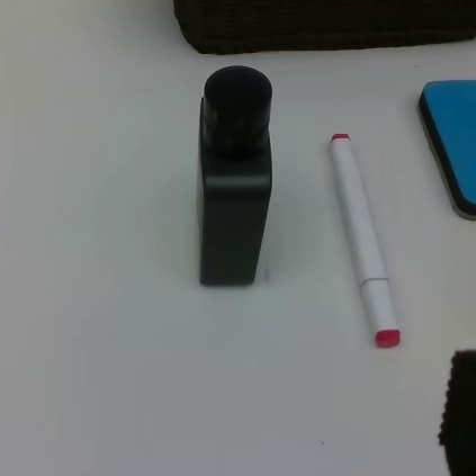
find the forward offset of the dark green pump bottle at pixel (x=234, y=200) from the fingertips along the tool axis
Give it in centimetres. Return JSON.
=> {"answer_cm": 20.9}
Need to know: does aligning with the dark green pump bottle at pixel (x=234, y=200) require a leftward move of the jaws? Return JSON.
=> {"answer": false}
